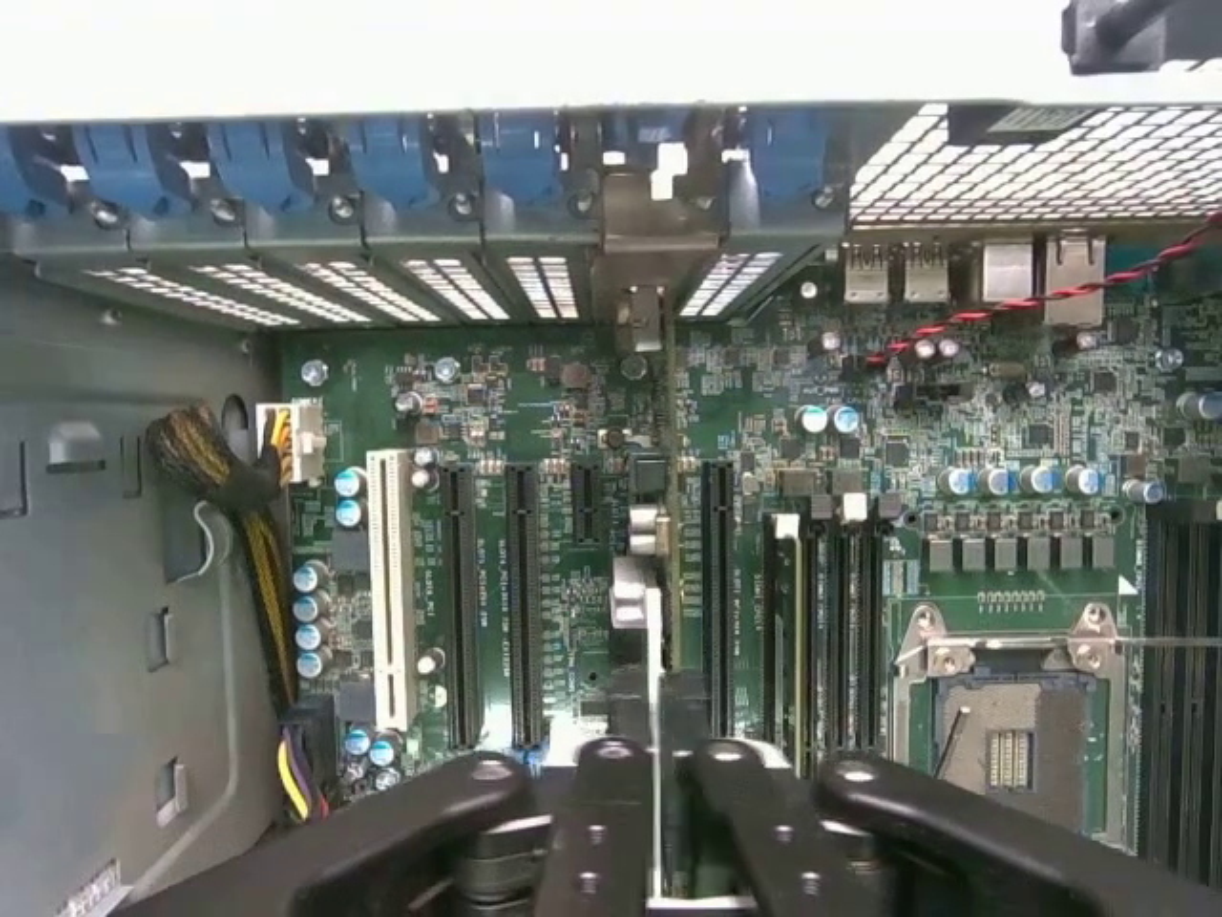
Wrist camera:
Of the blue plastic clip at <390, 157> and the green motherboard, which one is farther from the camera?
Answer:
The green motherboard
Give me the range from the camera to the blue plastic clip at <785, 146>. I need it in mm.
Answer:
113 millimetres
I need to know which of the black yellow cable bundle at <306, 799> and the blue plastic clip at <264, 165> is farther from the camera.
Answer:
The black yellow cable bundle
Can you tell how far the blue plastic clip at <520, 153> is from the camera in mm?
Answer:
113 millimetres
